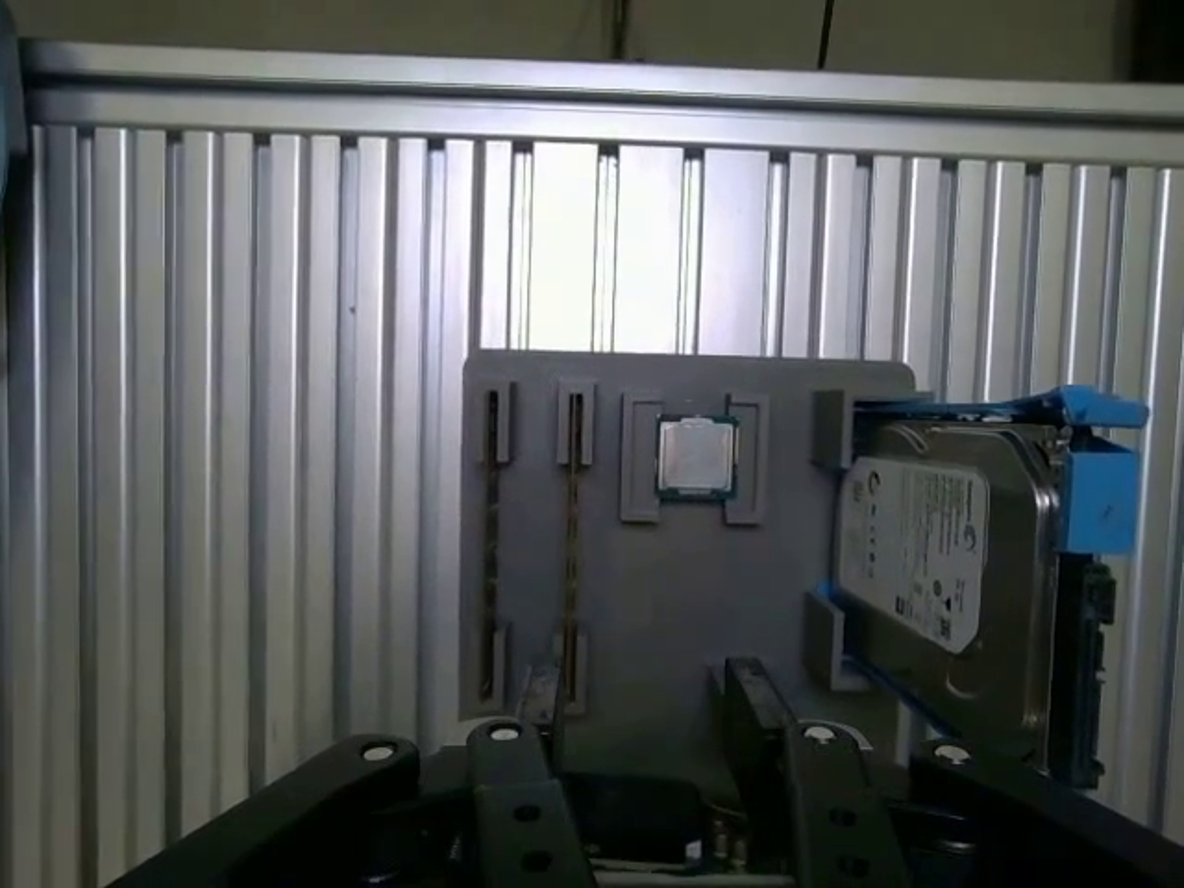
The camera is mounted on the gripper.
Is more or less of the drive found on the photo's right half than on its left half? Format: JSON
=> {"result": "more"}
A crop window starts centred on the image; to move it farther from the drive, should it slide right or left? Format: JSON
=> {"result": "left"}
